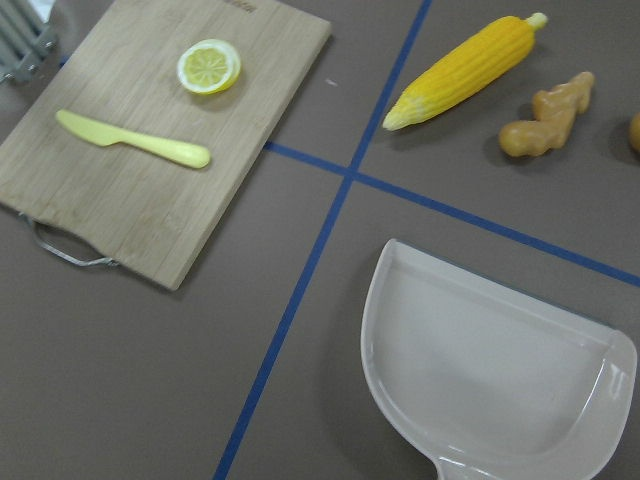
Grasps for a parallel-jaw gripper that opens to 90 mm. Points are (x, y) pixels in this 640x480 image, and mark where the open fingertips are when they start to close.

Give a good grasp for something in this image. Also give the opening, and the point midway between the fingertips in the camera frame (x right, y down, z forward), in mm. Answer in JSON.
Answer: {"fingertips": [[519, 98], [576, 140]], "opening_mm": 73, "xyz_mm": [237, -129, 484]}

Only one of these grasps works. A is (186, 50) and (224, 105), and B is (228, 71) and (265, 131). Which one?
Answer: A

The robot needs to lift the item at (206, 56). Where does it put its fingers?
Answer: [[173, 87], [250, 60]]

